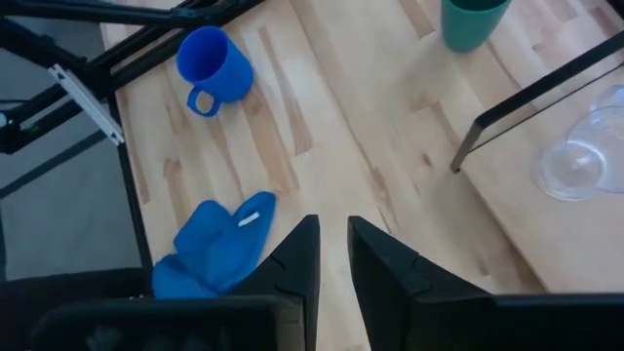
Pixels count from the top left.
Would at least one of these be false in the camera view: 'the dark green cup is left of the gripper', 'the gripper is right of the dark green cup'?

yes

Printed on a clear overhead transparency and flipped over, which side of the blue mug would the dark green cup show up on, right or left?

left

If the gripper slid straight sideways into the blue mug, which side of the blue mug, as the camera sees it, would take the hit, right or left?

right

